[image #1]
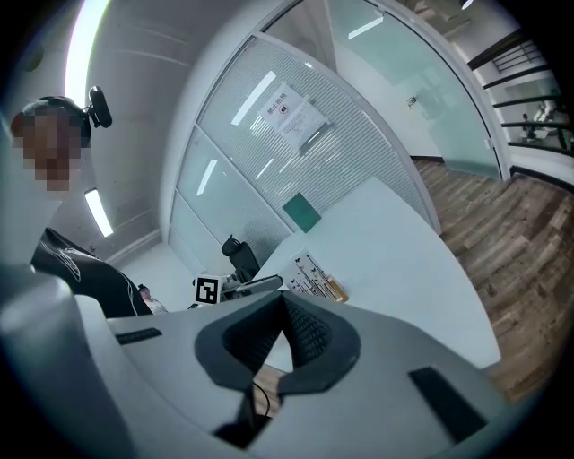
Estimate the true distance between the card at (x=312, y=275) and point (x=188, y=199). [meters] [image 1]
2.16 m

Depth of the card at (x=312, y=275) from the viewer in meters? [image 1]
0.28 m

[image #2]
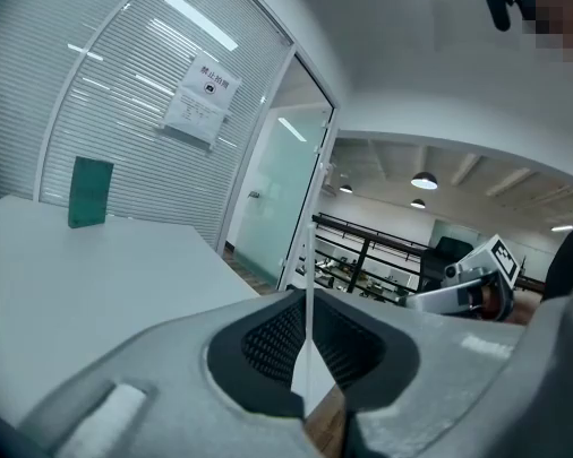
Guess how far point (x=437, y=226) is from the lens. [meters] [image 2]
4.52 m

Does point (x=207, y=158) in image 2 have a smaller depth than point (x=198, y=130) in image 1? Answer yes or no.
yes

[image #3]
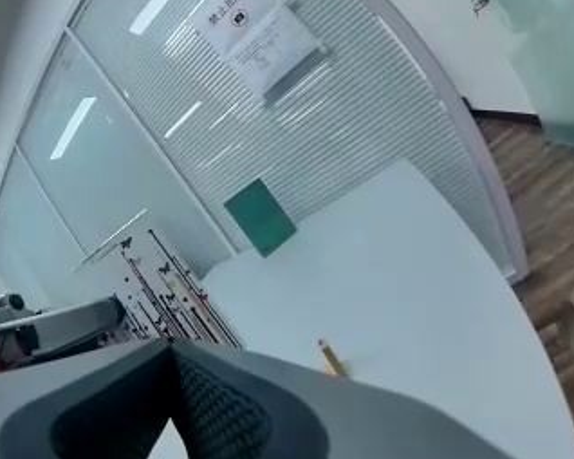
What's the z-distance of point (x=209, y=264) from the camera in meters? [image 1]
2.37 m

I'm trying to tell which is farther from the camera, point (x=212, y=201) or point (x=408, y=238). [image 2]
point (x=408, y=238)

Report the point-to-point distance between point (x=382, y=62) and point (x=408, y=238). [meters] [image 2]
5.15 m

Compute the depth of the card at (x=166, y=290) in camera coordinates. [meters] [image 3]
0.20 m

